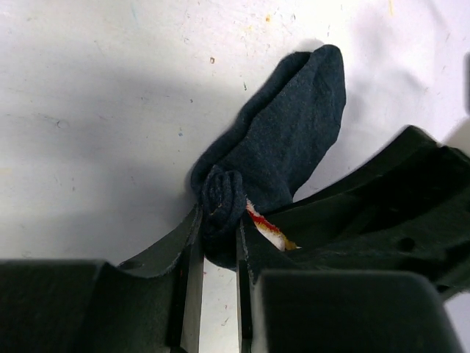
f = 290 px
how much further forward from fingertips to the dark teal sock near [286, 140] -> About 54 millimeters
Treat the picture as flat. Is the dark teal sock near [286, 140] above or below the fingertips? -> Above
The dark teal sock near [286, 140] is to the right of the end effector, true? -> Yes
